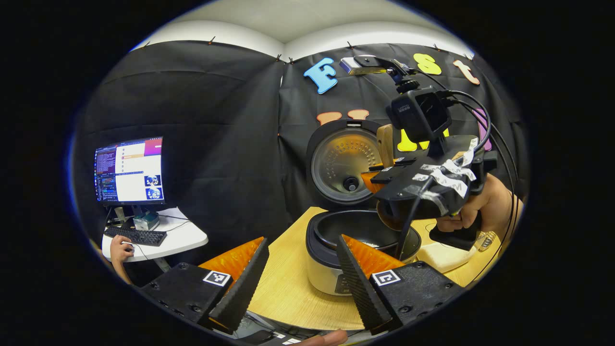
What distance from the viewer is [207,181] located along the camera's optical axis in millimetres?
694

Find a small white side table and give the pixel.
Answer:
(182, 240)

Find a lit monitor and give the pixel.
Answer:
(129, 170)

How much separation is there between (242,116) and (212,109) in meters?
0.199

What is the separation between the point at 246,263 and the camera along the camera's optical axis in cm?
8.7

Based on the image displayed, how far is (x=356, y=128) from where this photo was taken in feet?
0.997

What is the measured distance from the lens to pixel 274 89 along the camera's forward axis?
927mm

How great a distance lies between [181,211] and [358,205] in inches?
33.26

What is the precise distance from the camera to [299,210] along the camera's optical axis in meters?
0.948

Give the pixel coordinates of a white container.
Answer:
[444,256]

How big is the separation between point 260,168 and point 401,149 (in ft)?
2.642

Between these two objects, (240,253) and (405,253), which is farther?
(405,253)

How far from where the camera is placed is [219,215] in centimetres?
72.9

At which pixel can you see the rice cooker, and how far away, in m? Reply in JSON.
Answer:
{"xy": [331, 276], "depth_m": 0.185}

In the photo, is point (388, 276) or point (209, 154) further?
point (209, 154)

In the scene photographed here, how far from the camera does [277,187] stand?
3.119ft

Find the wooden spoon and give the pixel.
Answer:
[384,144]

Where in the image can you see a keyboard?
(136,237)

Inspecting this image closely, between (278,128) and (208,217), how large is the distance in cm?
76.4

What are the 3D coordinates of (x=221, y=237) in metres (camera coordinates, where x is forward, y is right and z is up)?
(0.723, -0.498, -0.425)

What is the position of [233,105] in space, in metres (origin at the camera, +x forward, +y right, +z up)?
(0.741, -0.431, 0.455)

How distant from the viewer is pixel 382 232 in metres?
0.295

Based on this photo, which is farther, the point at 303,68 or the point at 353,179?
the point at 303,68
